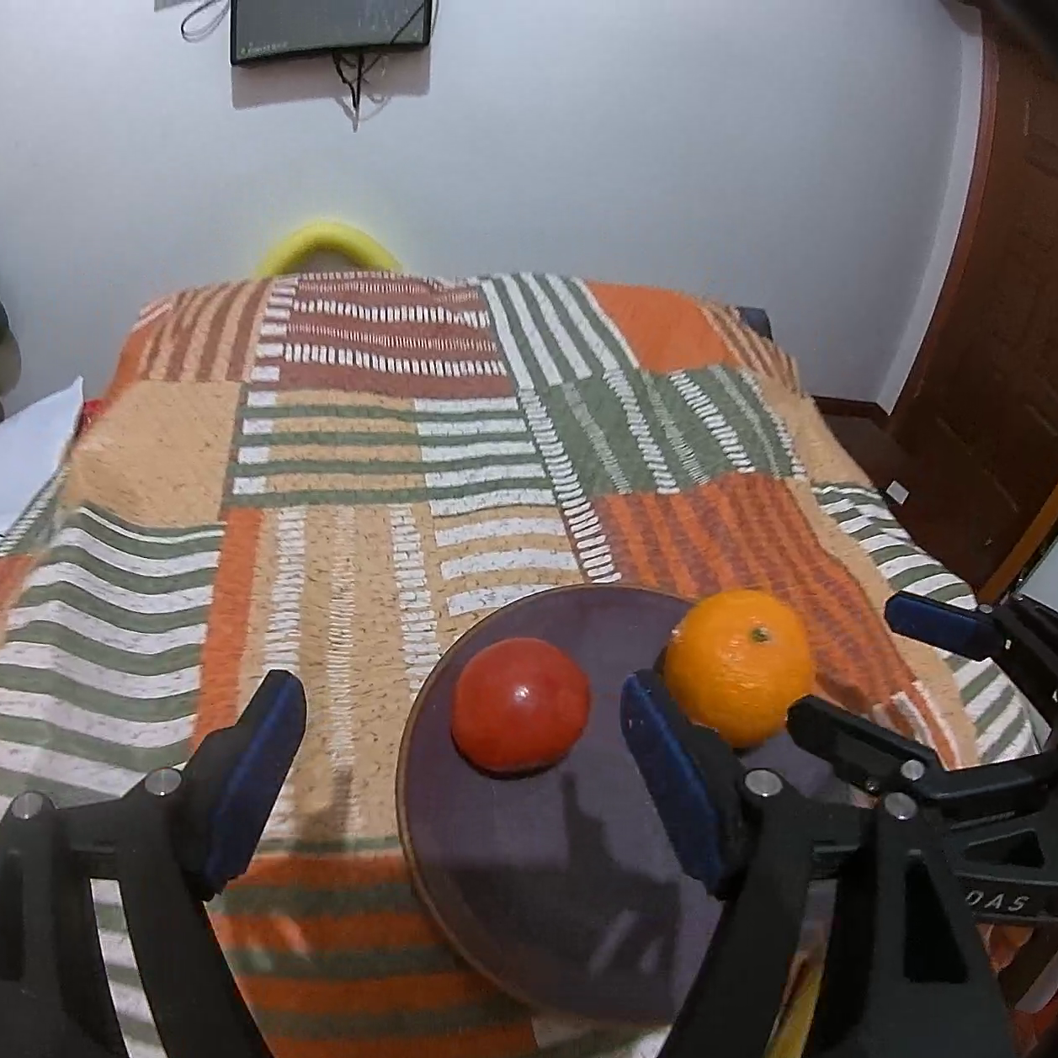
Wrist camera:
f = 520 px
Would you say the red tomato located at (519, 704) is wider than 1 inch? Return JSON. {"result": true}
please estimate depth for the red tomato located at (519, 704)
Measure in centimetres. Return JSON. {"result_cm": 16.5}
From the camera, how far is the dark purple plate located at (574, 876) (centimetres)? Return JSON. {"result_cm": 15.6}
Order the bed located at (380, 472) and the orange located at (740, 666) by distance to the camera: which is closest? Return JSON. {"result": "orange"}
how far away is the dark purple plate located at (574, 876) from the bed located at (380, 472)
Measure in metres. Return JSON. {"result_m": 0.246}
